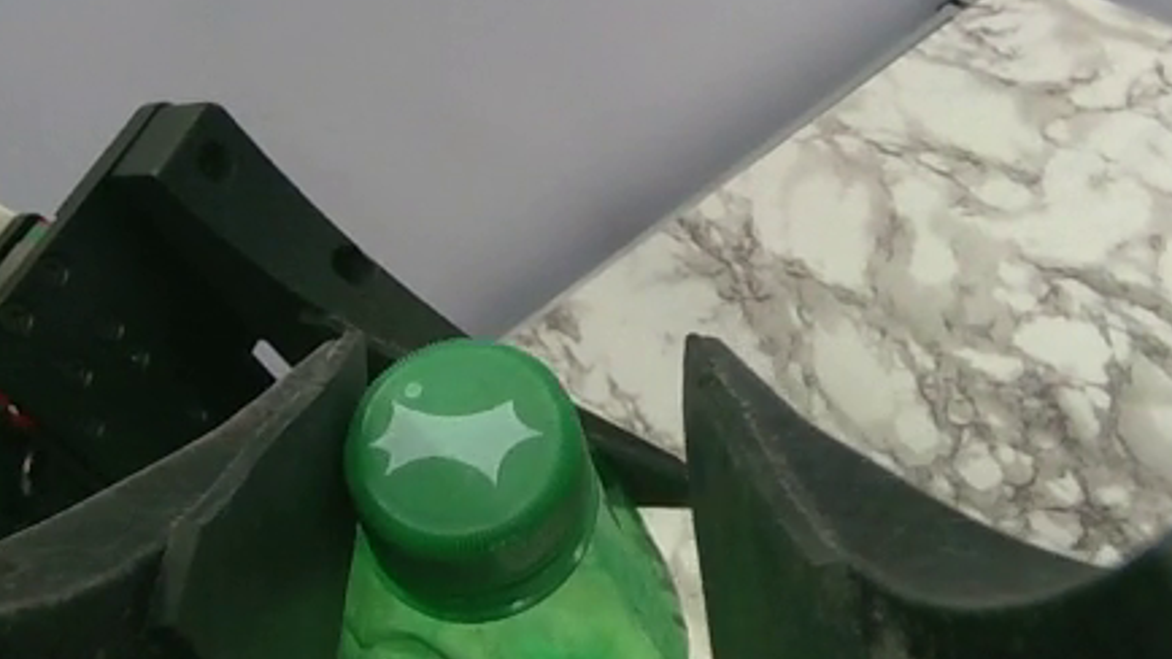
**Grasp planning: width of the green cap, in m?**
0.027

**Please tell me the depth of the green bottle as seen from the camera. Answer in m.**
0.126

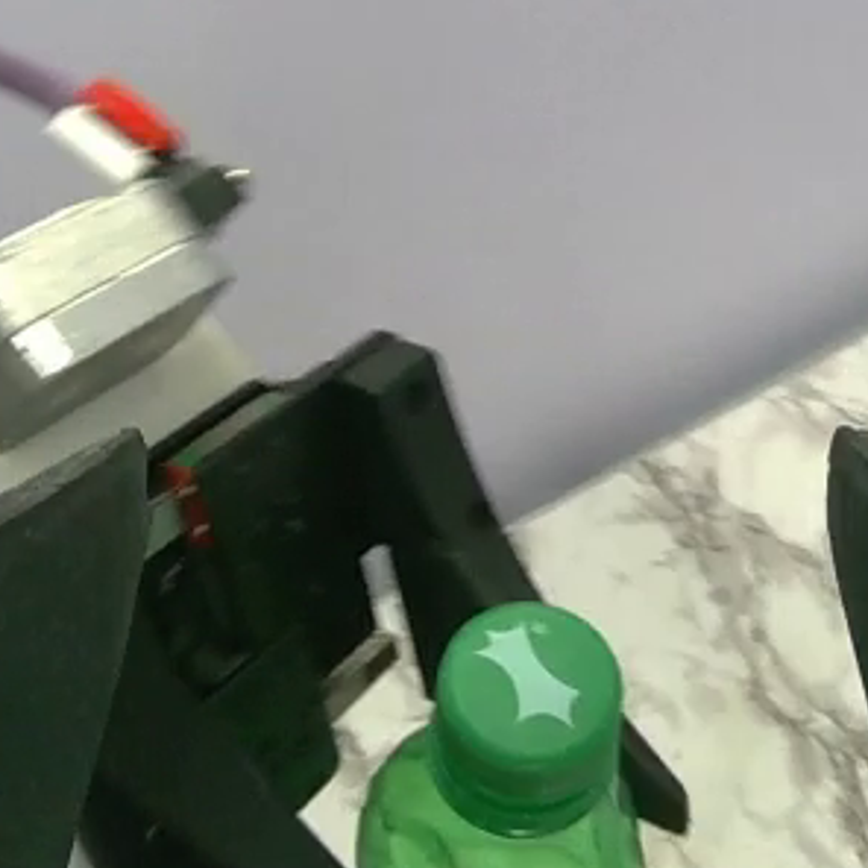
**Please tell me the depth of the green cap as seen from the camera. Answer in m.**
0.182

